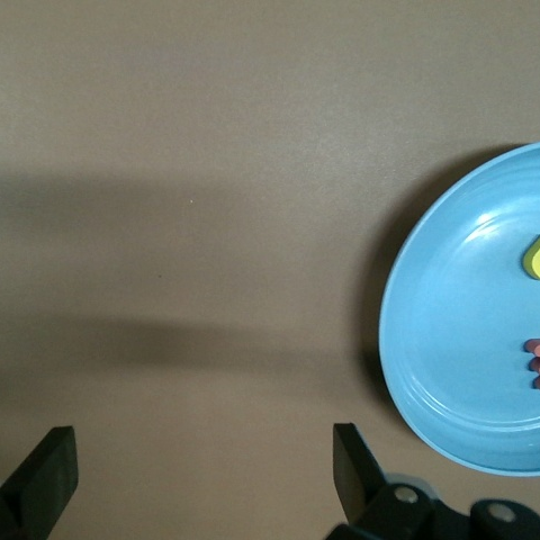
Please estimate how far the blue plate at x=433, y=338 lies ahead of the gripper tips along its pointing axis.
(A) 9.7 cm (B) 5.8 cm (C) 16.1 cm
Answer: A
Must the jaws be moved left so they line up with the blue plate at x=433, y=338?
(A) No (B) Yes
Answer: A
